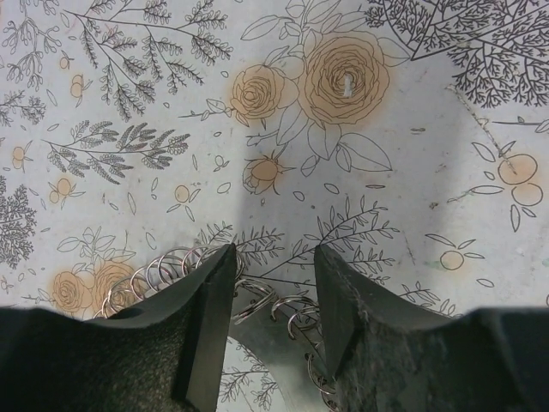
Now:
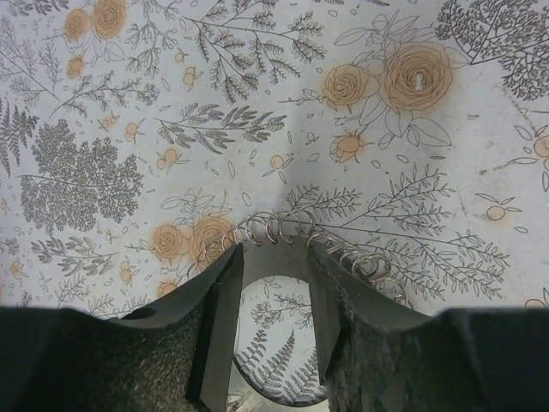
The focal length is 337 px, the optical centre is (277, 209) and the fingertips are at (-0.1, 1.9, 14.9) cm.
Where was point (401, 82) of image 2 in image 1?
[325, 87]
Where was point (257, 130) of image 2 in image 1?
[158, 153]
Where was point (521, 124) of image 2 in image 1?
[481, 139]
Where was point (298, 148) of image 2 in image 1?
[206, 177]
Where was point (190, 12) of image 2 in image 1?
[71, 4]
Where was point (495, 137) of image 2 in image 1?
[447, 158]
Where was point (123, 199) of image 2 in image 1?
[16, 240]
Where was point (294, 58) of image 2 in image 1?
[195, 60]
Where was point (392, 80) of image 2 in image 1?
[314, 84]
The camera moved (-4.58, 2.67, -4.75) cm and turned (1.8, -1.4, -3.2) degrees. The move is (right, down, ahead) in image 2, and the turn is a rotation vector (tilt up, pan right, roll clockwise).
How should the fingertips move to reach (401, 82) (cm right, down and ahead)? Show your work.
Same point in image 1: (325, 87)
Lens distortion: small
Without the rotation = (325, 87) rotated by (-1.8, 1.4, 3.2) degrees = (339, 101)
Shift in x = 339 - 401 = -62 px
Pixels from centre = 339 - 277 = 62 px
Depth = (focal length × move right - pixels from centre × move ahead) / shift = (337 × (-4.58) - 62 × (-4.75)) / (-62) = (-1543.46 - (-294.5)) / (-62) = -1248.96 / (-62) = 20.1 cm
Right of the camera = (x - centre x) × depth / focal length = (401 - 277) × 20.1 / 337 = 7.4 cm
Down from the camera = (y - centre y) × depth / focal length = (82 - 209) × 20.1 / 337 = -7.6 cm
Offset = (right, down, depth) - fingertips = (7.4, -7.6, 20.1) - (-0.1, 1.9, 14.9) = (7.5, -9.5, 5.2) cm
Between the fingers? no
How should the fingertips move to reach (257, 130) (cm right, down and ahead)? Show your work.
Same point in image 1: (158, 153)
Lens distortion: small
Without the rotation = (158, 153) rotated by (-1.8, 1.4, 3.2) degrees = (171, 158)
Shift in x = 171 - 257 = -86 px
Pixels from centre = 171 - 277 = -106 px
Depth = (focal length × move right - pixels from centre × move ahead) / shift = (337 × (-4.58) - (-106) × (-4.75)) / (-86) = (-1543.46 - 503.5) / (-86) = -2046.96 / (-86) = 23.8 cm
Right of the camera = (x - centre x) × depth / focal length = (257 - 277) × 23.8 / 337 = -1.4 cm
Down from the camera = (y - centre y) × depth / focal length = (130 - 209) × 23.8 / 337 = -5.6 cm
Offset = (right, down, depth) - fingertips = (-1.4, -5.6, 23.8) - (-0.1, 1.9, 14.9) = (-1.3, -7.5, 8.9) cm
Between the fingers? no
